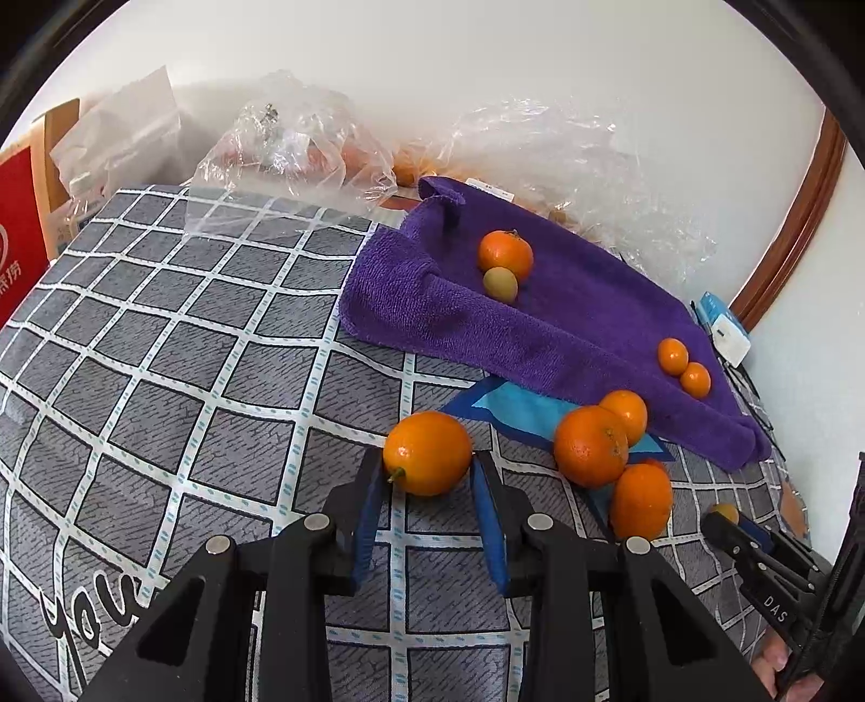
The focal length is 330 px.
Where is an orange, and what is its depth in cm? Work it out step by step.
Pixel: (427, 449)
Edges: (403, 487), (452, 417)
Apparent size = sqrt((452 - 403)^2 + (487 - 417)^2) = 85 px
Actual size ≈ 2.9 cm
Distance from the camera = focal length * actual size / apparent size = 330 * 2.9 / 85 = 11.3 cm
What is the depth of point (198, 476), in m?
0.096
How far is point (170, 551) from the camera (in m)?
0.075
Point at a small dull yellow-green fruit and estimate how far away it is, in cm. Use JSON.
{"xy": [500, 283], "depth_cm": 20.5}
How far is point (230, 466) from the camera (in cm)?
10.2
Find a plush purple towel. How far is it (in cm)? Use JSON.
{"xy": [584, 328], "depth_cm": 23.8}
